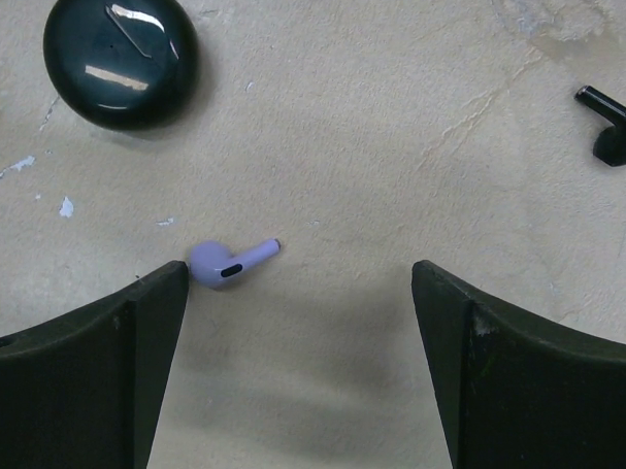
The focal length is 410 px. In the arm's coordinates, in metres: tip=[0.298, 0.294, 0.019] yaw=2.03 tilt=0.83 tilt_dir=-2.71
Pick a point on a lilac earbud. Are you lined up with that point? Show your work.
Lilac earbud: at (229, 263)
Going straight down, the gripper lands at: (299, 267)
Gap right in the picture ≈ -0.025 m
Gap up in the picture ≈ 0.003 m
Picture right, in the arm's axes = (cos(yaw), sin(yaw)) = (cos(2.03), sin(2.03)) = (-0.443, 0.896)
Picture up, in the arm's axes = (-sin(yaw), cos(yaw)) = (-0.896, -0.443)
Move = gap right × picture right + gap up × picture up = -0.025 × (-0.443, 0.896) + 0.003 × (-0.896, -0.443) = (0.008, -0.024) m
New position = tip + move = (0.298, 0.294) + (0.008, -0.024) = (0.306, 0.270) m
Length of the move = √(0.008² + (-0.024)²) = 0.025 m
Lined up (within 0.02 m)? 0.025 ≥ 0.02, so no
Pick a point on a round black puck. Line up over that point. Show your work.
Round black puck: at (122, 47)
Going straight down, the gripper lands at: (299, 267)
Gap right in the picture ≈ -0.056 m
Gap up in the picture ≈ 0.072 m
Picture right, in the arm's axes = (cos(yaw), sin(yaw)) = (cos(2.03), sin(2.03)) = (-0.443, 0.896)
Picture up, in the arm's axes = (-sin(yaw), cos(yaw)) = (-0.896, -0.443)
Move = gap right × picture right + gap up × picture up = -0.056 × (-0.443, 0.896) + 0.072 × (-0.896, -0.443) = (-0.040, -0.082) m
New position = tip + move = (0.298, 0.294) + (-0.040, -0.082) = (0.258, 0.212) m
Length of the move = √((-0.040)² + (-0.082)²) = 0.091 m
Lined up to begin with (within 0.02 m)? 0.091 ≥ 0.02, so no
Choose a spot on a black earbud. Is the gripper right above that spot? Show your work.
Black earbud: at (610, 132)
Going straight down, the gripper lands at: (299, 267)
Gap right in the picture ≈ 0.116 m
Gap up in the picture ≈ 0.051 m
Picture right, in the arm's axes = (cos(yaw), sin(yaw)) = (cos(2.03), sin(2.03)) = (-0.443, 0.896)
Picture up, in the arm's axes = (-sin(yaw), cos(yaw)) = (-0.896, -0.443)
Move = gap right × picture right + gap up × picture up = 0.116 × (-0.443, 0.896) + 0.051 × (-0.896, -0.443) = (-0.097, 0.081) m
New position = tip + move = (0.298, 0.294) + (-0.097, 0.081) = (0.201, 0.375) m
Length of the move = √((-0.097)² + 0.081²) = 0.126 m
Lined up (within 0.02 m)? 0.126 ≥ 0.02, so no
